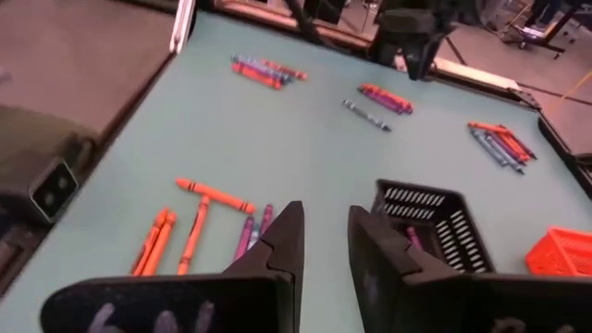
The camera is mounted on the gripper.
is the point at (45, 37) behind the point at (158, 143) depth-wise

yes

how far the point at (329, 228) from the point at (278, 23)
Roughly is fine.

about 45 cm

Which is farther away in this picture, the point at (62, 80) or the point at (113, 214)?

the point at (62, 80)

